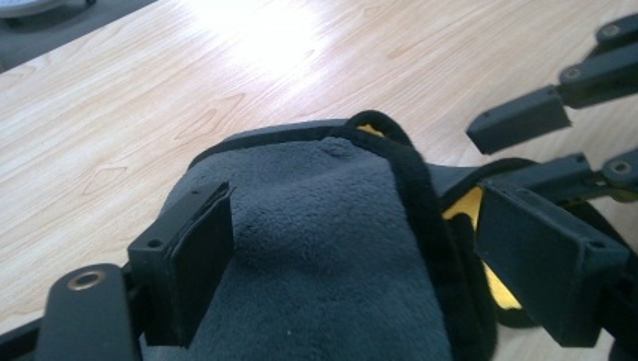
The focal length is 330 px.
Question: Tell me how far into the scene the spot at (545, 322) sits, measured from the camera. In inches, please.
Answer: About 2.7 inches.

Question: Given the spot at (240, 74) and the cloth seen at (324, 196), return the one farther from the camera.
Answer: The spot at (240, 74) sits farther back.

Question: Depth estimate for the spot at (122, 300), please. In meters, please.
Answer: The spot at (122, 300) sits about 0.055 meters away.

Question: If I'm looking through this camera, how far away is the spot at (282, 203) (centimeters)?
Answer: 11.0 centimeters.

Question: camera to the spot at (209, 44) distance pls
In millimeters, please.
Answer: Roughly 291 millimeters from the viewpoint.

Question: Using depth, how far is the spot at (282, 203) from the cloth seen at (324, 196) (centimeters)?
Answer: Straight line: 1.5 centimeters.

